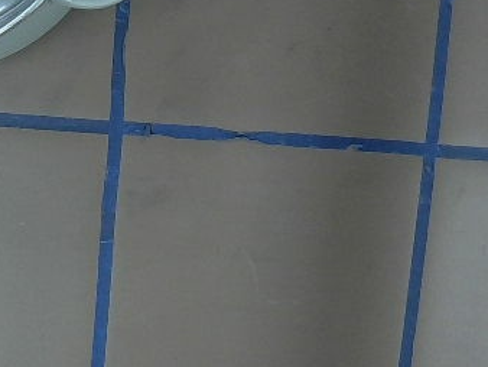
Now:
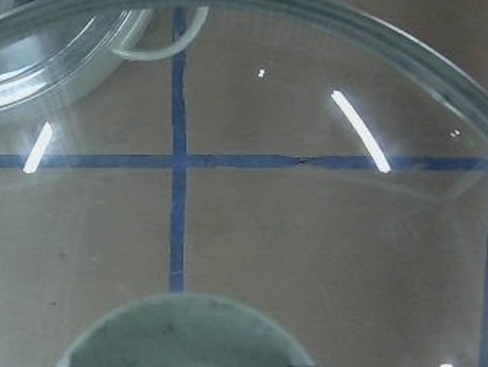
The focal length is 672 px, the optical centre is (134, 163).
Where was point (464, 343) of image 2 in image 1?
[386, 327]
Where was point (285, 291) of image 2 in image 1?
[214, 265]
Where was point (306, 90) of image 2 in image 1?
[248, 63]
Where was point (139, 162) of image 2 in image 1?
[74, 125]
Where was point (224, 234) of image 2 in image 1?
[157, 205]
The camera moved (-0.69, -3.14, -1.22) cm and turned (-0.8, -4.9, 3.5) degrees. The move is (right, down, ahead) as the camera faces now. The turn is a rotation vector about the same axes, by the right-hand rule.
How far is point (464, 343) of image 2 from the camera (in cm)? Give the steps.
In image 1: (386, 327)
Lens distortion: small
With the camera's turn undone = (386, 327) rotated by (0.8, 4.9, -3.5) degrees = (463, 305)
Disparity in y = 305 − 343 = -38 px
Pixels from centre = 305 − 163 = 142 px
Depth = (focal length × move down − pixels from centre × move ahead) / disparity = (672 × (-3.14) − 142 × (-1.22)) / (-38) = (-2110.08 − (-173.24)) / (-38) = -1936.84 / (-38) = 51.0 cm
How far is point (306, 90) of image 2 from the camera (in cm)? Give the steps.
In image 1: (248, 63)
Lens distortion: small
With the camera's turn undone = (248, 63) rotated by (0.8, 4.9, -3.5) degrees = (302, 43)
Disparity in y = 43 − 90 = -47 px
Pixels from centre = 43 − 163 = -120 px
Depth = (focal length × move down − pixels from centre × move ahead) / disparity = (672 × (-3.14) − (-120) × (-1.22)) / (-47) = (-2110.08 − 146.4) / (-47) = -2256.48 / (-47) = 48.0 cm
